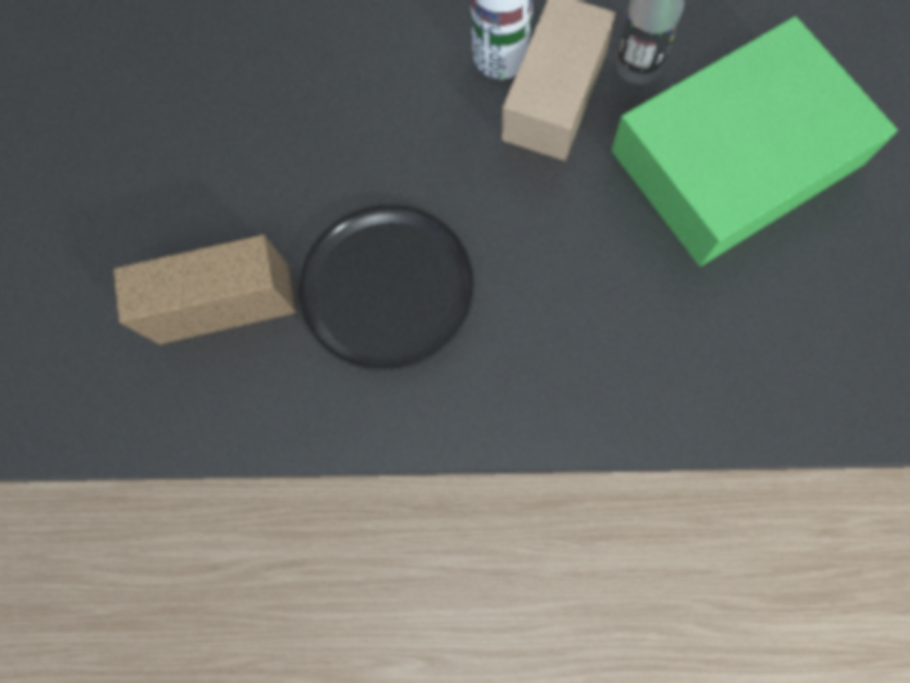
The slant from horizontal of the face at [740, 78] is 0 deg.
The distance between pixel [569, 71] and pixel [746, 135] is 16.0 cm.
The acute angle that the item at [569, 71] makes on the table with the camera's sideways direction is 69 deg.
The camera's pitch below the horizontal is 74 deg.
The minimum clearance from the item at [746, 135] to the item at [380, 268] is 16.6 cm.
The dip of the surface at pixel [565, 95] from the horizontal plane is 0 deg.
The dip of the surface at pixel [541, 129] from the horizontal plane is 89 deg.
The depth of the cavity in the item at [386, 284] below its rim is 1.1 cm.
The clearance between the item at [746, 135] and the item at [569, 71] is 3.7 cm.
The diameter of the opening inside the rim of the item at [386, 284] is 14.7 cm.
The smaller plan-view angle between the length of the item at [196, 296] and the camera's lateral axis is 13 deg.
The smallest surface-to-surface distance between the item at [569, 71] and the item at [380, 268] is 10.2 cm.
